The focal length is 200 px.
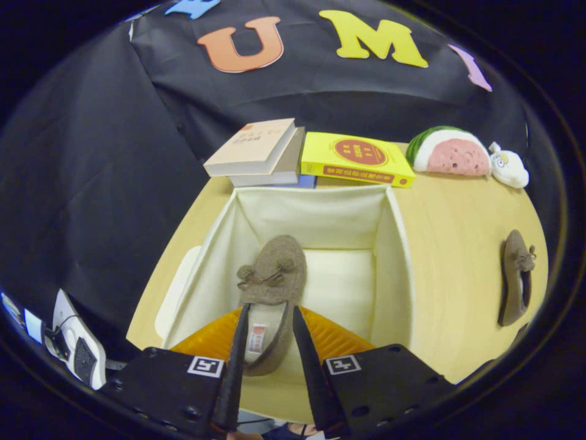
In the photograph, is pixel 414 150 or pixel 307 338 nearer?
pixel 307 338

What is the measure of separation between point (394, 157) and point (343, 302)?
1.352 feet

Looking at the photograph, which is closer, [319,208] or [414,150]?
[319,208]

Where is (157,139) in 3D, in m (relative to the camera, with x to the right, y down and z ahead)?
(-0.575, -0.412, 0.633)

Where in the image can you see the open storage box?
[397, 244]

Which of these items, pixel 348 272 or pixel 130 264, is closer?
pixel 348 272

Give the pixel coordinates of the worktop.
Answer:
(458, 214)

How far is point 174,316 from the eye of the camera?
0.127m

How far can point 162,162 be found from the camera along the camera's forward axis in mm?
689

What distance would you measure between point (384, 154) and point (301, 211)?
1.149ft

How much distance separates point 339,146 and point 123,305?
1121mm

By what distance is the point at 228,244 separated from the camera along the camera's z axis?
22.4cm

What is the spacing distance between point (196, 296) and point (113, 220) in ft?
2.391

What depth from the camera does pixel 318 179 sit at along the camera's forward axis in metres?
0.460

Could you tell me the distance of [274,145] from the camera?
1.360 ft

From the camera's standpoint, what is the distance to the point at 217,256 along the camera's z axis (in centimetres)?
20.1

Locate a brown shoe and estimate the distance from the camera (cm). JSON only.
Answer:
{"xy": [269, 288], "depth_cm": 22.6}

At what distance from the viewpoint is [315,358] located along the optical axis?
7.4 cm

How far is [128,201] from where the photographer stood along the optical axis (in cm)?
58.8

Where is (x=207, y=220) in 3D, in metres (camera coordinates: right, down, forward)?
(-0.218, 0.000, 0.473)
